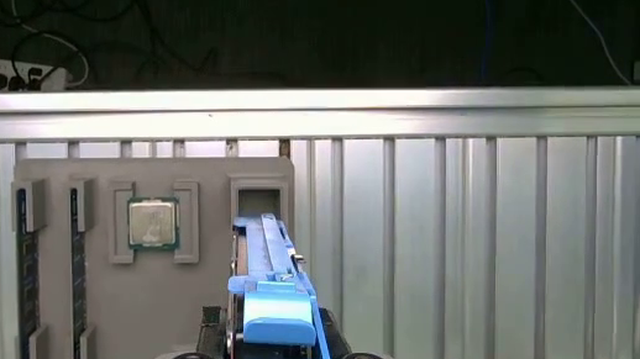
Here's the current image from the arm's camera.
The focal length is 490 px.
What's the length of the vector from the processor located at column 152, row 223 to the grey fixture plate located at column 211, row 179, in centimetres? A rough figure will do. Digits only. 5
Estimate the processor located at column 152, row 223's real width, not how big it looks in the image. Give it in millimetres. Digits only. 37
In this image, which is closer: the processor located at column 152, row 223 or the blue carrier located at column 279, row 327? blue carrier
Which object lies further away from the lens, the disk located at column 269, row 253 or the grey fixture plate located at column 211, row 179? grey fixture plate
